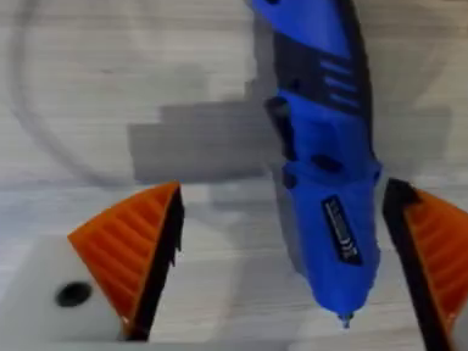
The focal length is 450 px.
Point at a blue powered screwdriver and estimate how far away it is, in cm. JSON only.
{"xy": [318, 110], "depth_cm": 21.4}
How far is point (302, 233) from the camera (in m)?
0.253
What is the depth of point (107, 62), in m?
0.224
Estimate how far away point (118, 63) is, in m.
0.225
